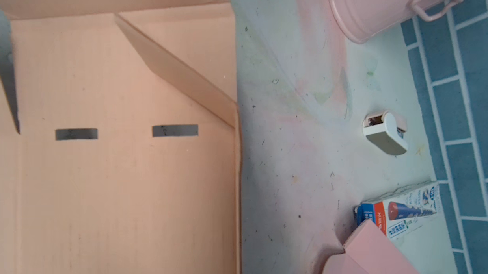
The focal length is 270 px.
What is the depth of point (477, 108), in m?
0.391
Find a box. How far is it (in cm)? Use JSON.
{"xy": [400, 210], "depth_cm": 32.8}
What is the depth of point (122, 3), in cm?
11.8
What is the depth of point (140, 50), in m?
0.124
